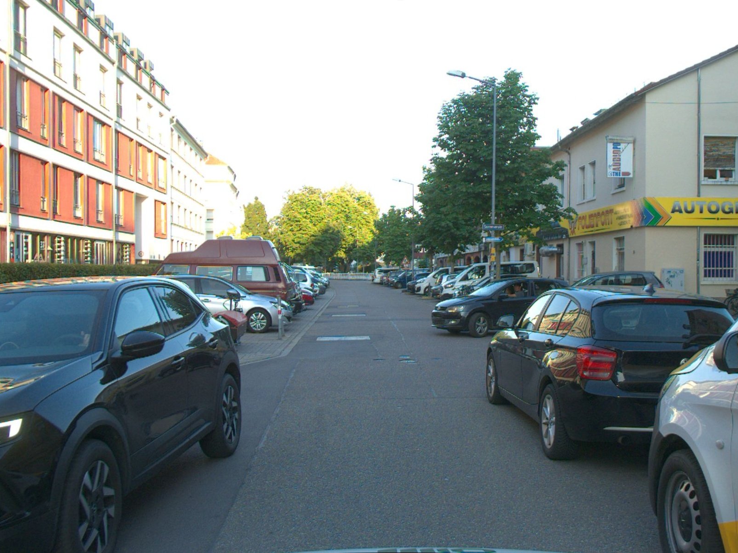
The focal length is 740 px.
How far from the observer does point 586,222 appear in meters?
34.3

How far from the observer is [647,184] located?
2753cm

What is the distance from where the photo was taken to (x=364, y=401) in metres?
9.03

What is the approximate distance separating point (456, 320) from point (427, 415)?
399 inches

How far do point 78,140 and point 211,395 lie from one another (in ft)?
135

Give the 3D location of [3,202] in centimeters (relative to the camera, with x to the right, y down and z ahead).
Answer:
(-1611, -313, 3354)

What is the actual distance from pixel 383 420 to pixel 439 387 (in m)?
2.35

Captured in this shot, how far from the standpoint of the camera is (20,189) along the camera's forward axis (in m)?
35.4

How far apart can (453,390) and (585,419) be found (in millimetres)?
4085

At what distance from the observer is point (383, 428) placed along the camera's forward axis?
7405 mm

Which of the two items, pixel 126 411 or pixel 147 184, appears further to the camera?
pixel 147 184

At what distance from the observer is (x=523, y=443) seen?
6.81 m

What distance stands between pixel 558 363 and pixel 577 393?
1.14ft

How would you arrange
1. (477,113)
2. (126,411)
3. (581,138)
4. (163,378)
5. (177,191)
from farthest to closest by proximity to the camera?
(177,191), (581,138), (477,113), (163,378), (126,411)

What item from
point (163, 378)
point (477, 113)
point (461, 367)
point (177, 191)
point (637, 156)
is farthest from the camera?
point (177, 191)

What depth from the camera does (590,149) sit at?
34146 mm

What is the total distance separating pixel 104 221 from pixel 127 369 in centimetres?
4504

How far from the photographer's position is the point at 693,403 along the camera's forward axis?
3.72 meters

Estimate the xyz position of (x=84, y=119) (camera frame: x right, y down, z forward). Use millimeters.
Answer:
(-16295, -8579, 43259)

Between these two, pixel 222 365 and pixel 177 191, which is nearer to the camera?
pixel 222 365

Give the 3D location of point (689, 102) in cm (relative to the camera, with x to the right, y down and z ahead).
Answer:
(1202, -624, 2746)

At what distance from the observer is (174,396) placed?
5066 mm

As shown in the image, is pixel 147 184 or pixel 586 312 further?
pixel 147 184
